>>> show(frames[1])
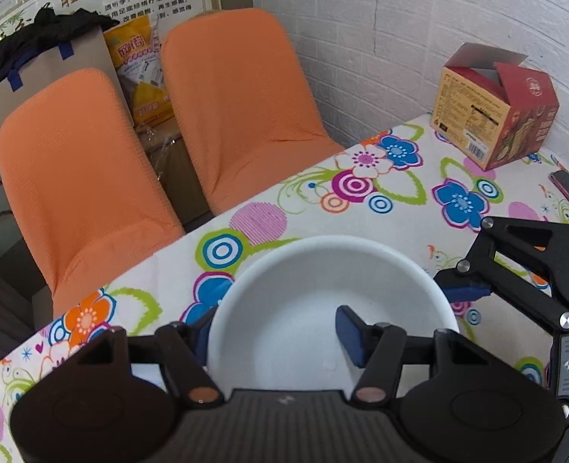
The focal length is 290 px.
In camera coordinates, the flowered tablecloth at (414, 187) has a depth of 0.300 meters.
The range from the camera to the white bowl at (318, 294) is 0.140 meters.
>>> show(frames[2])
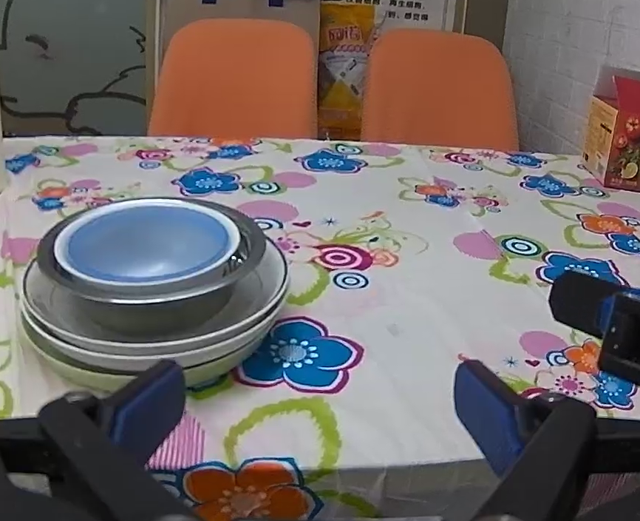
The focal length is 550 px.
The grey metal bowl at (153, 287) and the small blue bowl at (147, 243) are 0.083 meters apart.
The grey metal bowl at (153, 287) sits 0.274 meters from the camera.
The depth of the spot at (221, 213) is 0.357 meters.
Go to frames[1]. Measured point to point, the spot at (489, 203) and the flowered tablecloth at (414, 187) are 0.103 meters apart.
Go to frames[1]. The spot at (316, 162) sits 0.707 meters from the camera.
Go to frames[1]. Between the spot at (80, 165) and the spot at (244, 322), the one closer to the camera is the spot at (244, 322).
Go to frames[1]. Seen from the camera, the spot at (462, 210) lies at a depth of 0.274 meters.
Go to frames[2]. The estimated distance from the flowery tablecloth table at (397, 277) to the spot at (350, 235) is 0.080 meters.
